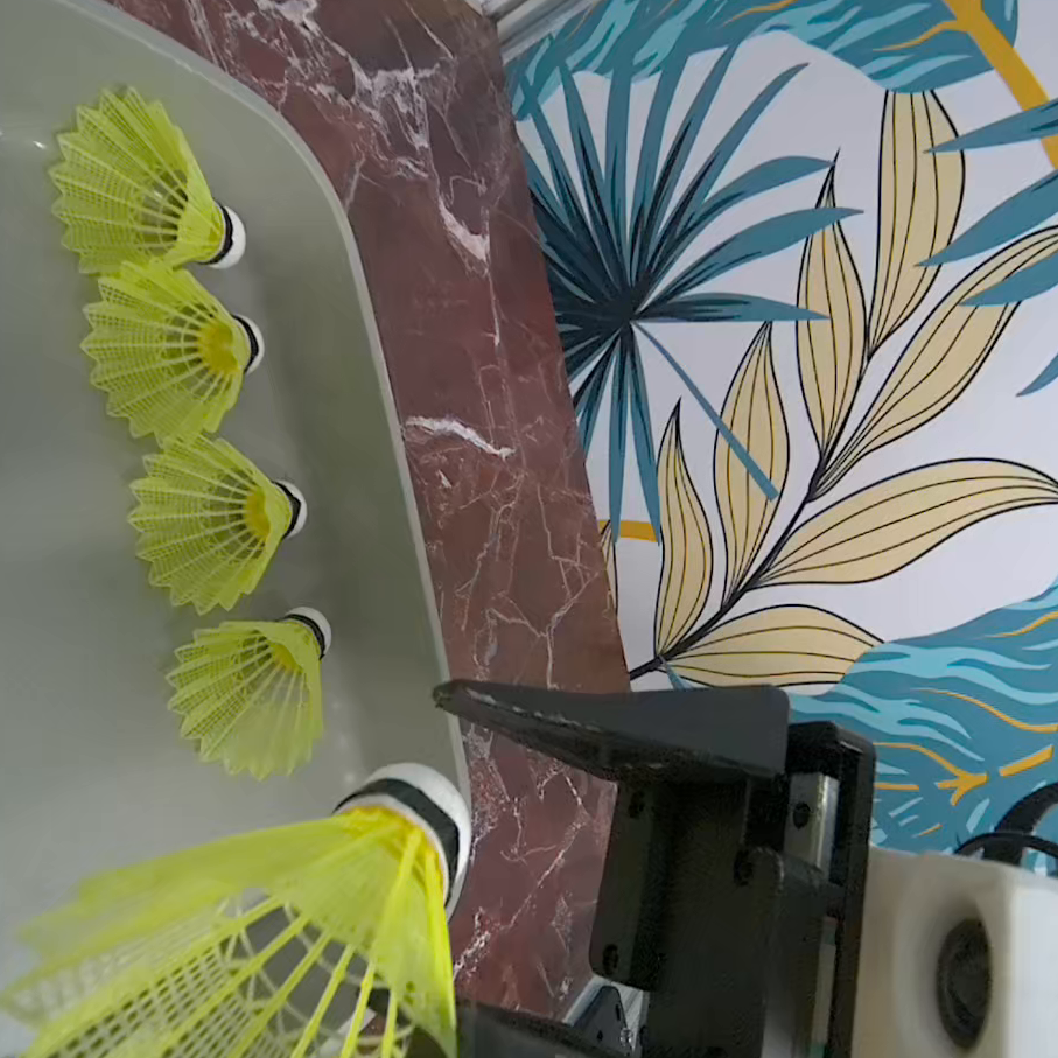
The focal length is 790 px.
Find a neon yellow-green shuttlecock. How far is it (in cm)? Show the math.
Position in the image: (246, 668)
Endpoints: (175, 713), (319, 686)
Span in the image = sqrt((319 - 175)**2 + (713 - 686)**2) = 147 px
True span ~ 6.0 cm
Depth = focal length * true span / span in the image = 790 * 6.0 / 147 = 32.2 cm
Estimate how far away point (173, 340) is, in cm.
32.7
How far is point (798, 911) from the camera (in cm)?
17.3
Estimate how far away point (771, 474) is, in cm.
66.4
